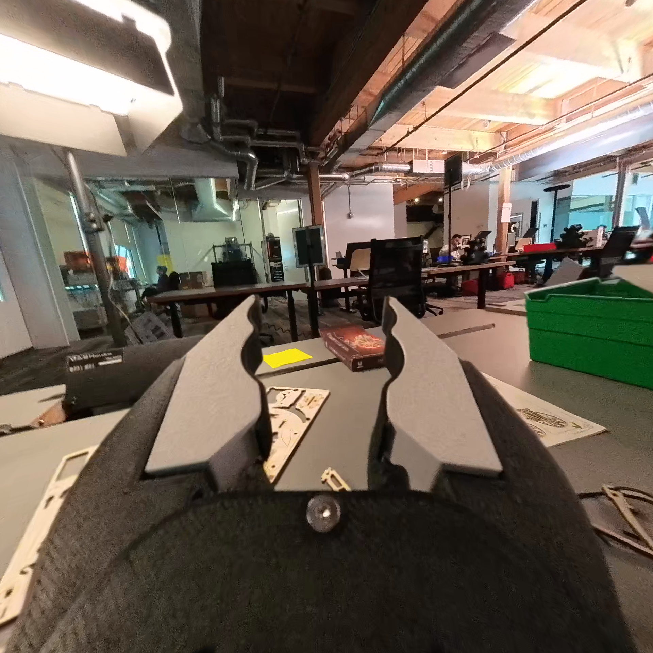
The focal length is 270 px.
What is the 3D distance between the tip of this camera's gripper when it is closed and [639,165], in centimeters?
774.4

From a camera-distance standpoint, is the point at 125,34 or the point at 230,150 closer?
the point at 125,34

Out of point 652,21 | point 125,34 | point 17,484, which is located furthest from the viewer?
point 652,21

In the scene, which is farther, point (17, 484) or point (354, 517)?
point (17, 484)

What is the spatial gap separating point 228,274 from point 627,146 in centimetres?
669.8

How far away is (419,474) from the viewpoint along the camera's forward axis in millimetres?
67

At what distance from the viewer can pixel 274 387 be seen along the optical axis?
0.388m

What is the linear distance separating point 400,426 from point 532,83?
6.849 m

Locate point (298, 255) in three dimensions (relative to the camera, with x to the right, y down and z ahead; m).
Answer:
(-0.227, -0.567, 2.192)

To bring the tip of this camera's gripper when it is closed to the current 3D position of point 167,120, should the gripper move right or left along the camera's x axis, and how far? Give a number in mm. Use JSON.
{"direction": "left", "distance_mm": 262}

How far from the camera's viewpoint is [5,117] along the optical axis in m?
0.445

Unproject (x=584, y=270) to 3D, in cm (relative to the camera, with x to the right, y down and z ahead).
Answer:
(351.9, -76.8, 373.7)

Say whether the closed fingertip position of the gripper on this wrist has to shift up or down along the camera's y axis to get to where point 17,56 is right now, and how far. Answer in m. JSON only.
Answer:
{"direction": "up", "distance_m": 0.364}

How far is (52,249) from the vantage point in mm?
4179

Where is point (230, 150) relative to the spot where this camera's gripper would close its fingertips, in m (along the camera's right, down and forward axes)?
(-1.506, -2.754, 4.158)

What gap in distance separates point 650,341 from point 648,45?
22.278ft

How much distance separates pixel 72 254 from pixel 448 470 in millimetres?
6572

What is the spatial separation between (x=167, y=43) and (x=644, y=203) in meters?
7.614

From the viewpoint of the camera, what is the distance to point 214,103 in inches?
130.89

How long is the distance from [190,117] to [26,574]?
15.773 feet

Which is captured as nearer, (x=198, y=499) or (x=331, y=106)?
(x=198, y=499)

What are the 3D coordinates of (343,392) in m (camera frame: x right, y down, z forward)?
(0.023, 0.087, 0.362)

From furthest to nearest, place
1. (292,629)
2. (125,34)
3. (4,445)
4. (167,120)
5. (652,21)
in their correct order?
(652,21)
(167,120)
(125,34)
(4,445)
(292,629)

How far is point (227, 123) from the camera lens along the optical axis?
413.5 centimetres

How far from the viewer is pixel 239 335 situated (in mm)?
102

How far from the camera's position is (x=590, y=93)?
4.719m

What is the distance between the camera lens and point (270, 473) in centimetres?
22.6
